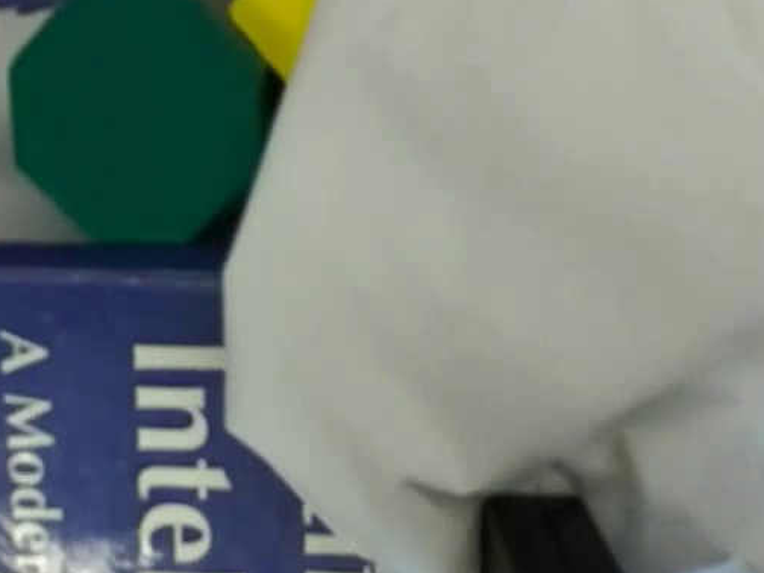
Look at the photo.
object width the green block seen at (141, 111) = 38 mm
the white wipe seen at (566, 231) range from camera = 148 mm
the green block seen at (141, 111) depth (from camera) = 163 mm
